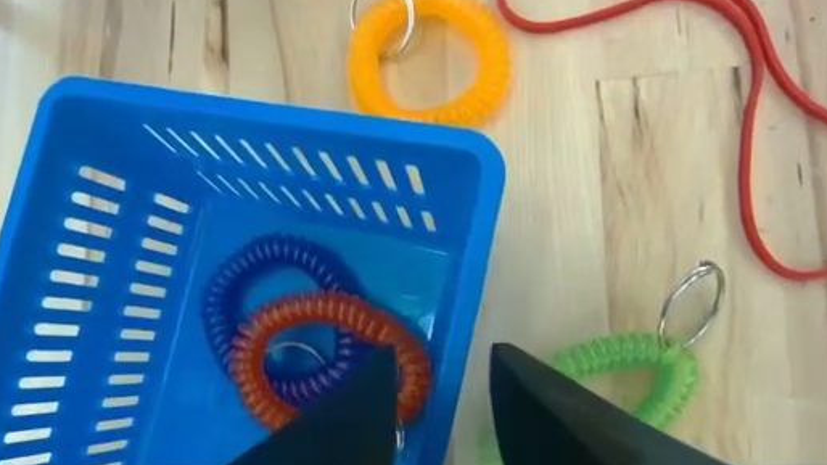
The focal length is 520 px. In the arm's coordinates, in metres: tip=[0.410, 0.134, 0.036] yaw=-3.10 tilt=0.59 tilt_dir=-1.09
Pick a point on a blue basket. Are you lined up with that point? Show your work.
Blue basket: pixel (166, 174)
Going straight down, the gripper lands at: (449, 365)
Error right in the image ≈ -0.086 m
Error up in the image ≈ 0.056 m
Image right, in the arm's axes = (cos(yaw), sin(yaw)) = (cos(-3.10), sin(-3.10)) = (-0.999, -0.042)
Image up, in the arm's axes = (-sin(yaw), cos(yaw)) = (0.042, -0.999)
Move = error right × image right + error up × image up = -0.086 × (-0.999, -0.042) + 0.056 × (0.042, -0.999) = (0.088, -0.052) m
New position = tip + move = (0.410, 0.134) + (0.088, -0.052) = (0.498, 0.082) m
Length of the move = √(0.088² + (-0.052)²) = 0.102 m
Lined up (within 0.02 m)? 0.102 ≥ 0.02, so no
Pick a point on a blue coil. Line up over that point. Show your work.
Blue coil: pixel (274, 253)
Going straight down, the gripper lands at: (449, 365)
Error right in the image ≈ -0.061 m
Error up in the image ≈ 0.035 m
Image right, in the arm's axes = (cos(yaw), sin(yaw)) = (cos(-3.10), sin(-3.10)) = (-0.999, -0.042)
Image up, in the arm's axes = (-sin(yaw), cos(yaw)) = (0.042, -0.999)
Move = error right × image right + error up × image up = -0.061 × (-0.999, -0.042) + 0.035 × (0.042, -0.999) = (0.062, -0.032) m
New position = tip + move = (0.410, 0.134) + (0.062, -0.032) = (0.472, 0.102) m
Length of the move = √(0.062² + (-0.032)²) = 0.070 m
Already lined up (within 0.02 m)? 0.070 ≥ 0.02, so no
